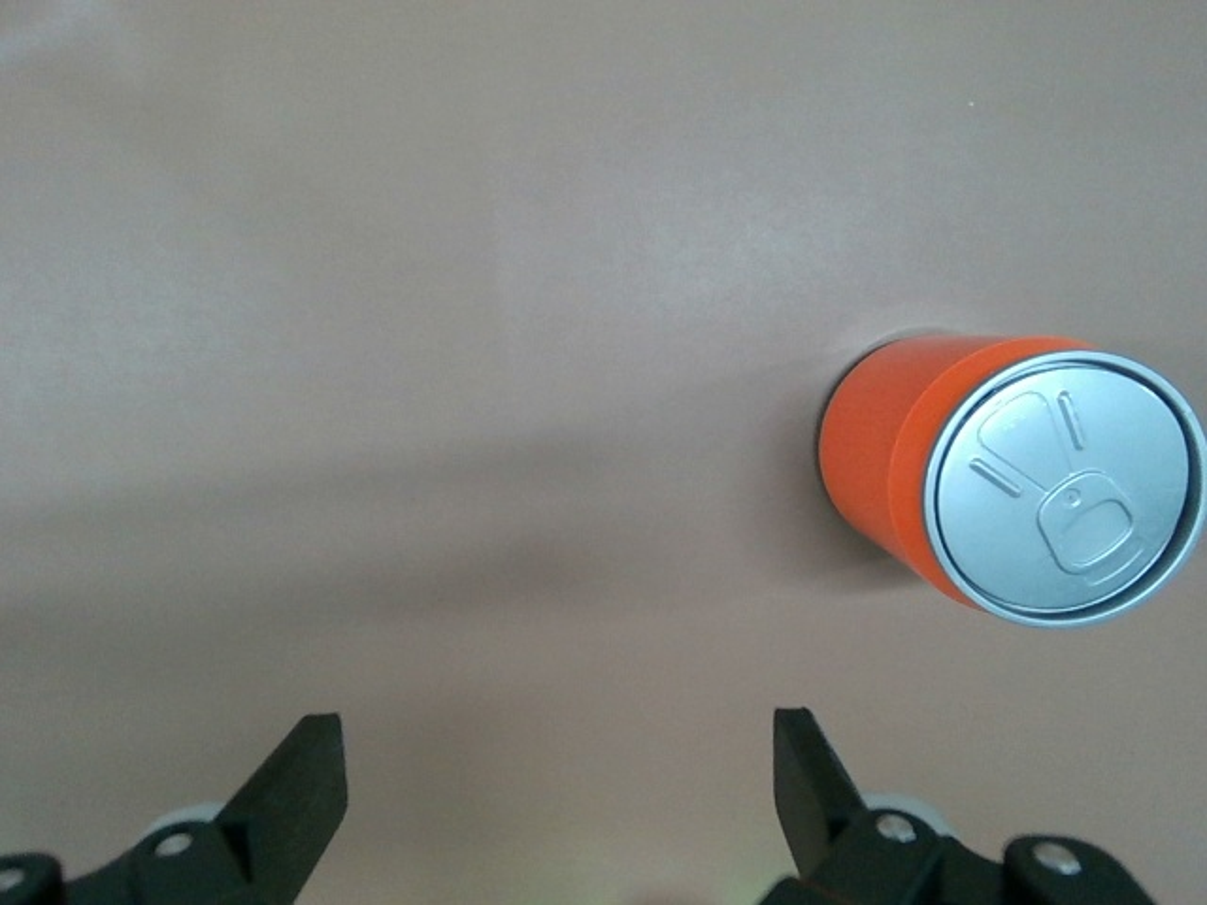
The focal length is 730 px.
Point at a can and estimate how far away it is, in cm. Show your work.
Pixel: (1025, 470)
Opposite edges: (1012, 338), (1012, 619)
Apparent span = 619 - 338 = 281 px
Real span: about 17.1 cm
Depth = focal length * real span / apparent span = 730 * 17.1 / 281 = 44.4 cm
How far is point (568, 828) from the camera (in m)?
0.691
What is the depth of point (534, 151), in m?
0.589
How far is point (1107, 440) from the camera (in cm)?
42.2
